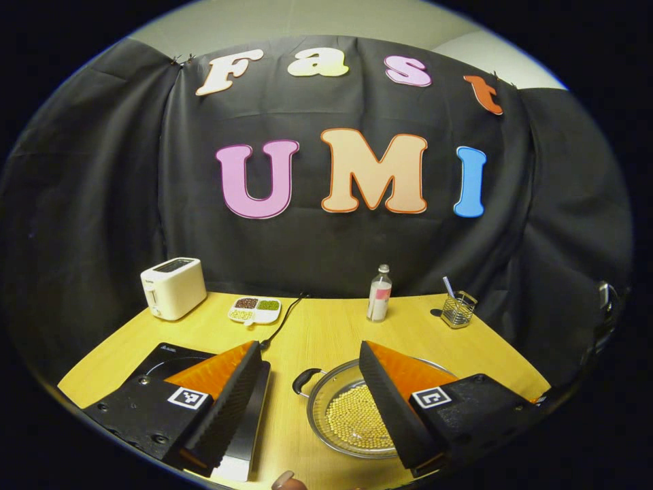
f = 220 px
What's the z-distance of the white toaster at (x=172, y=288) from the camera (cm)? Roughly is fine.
Approx. 49 cm

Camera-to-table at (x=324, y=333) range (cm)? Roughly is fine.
Approx. 52 cm

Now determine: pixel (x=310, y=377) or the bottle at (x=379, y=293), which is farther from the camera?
The bottle at (x=379, y=293)

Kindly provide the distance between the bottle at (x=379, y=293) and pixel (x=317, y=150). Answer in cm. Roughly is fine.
Approx. 52 cm

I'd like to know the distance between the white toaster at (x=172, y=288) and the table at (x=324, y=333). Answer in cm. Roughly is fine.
Approx. 45 cm

